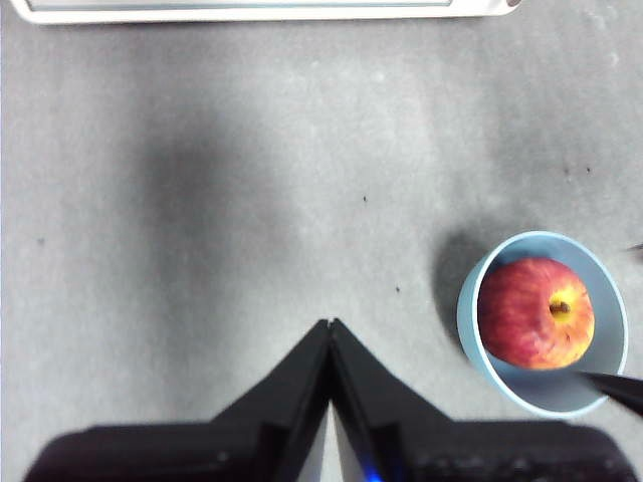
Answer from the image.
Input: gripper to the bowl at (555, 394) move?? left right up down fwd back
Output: 6.1 inches to the right; 5.4 inches down; 6.0 inches forward
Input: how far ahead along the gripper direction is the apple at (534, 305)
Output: 6.1 inches
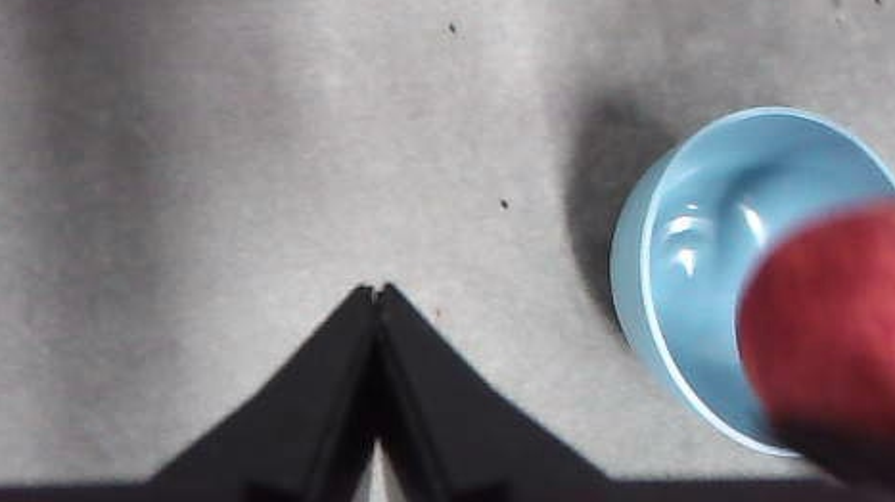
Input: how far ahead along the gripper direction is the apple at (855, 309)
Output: 3.5 inches
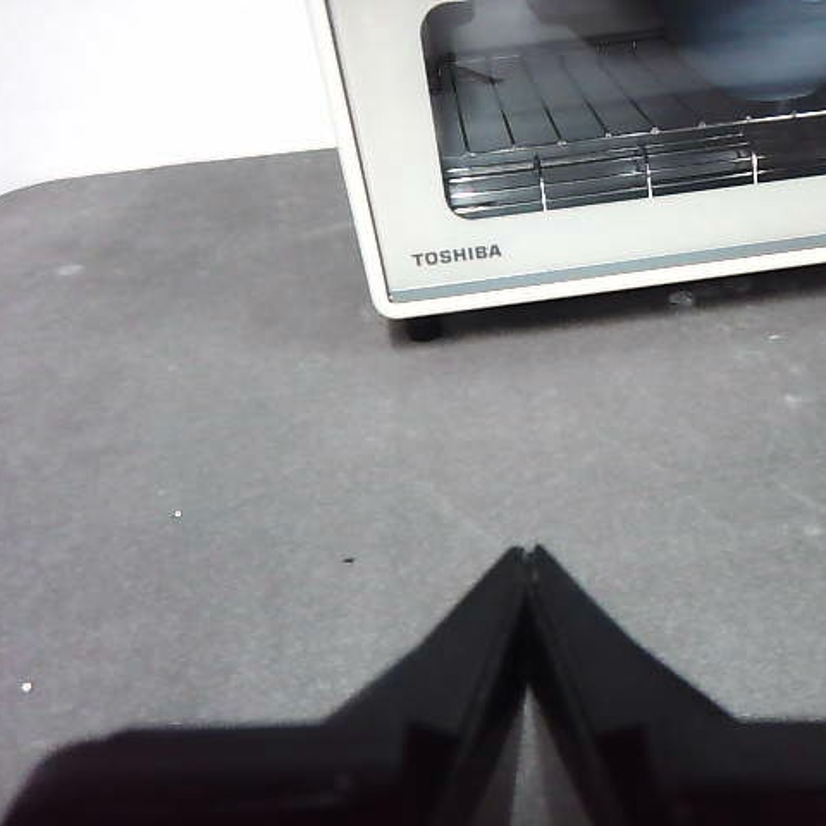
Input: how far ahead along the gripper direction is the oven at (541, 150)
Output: 10.1 inches
